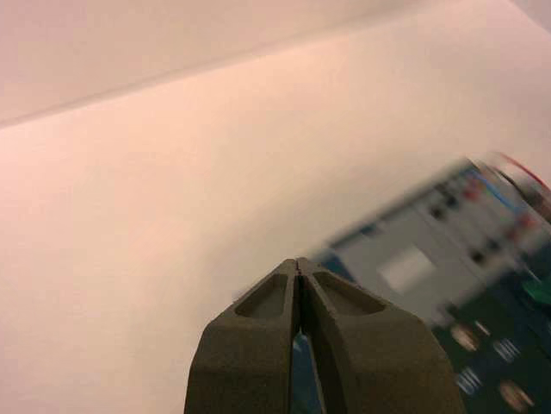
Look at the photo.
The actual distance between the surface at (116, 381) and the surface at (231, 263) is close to 6.5 inches.
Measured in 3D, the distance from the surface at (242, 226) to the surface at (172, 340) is 5.9 inches.
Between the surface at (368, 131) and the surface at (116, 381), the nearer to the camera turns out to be the surface at (116, 381).
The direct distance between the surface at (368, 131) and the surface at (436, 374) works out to 19.9 inches.
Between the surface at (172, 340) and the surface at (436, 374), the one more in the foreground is the surface at (436, 374).
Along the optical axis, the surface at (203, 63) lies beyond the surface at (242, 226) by 4.9 inches.
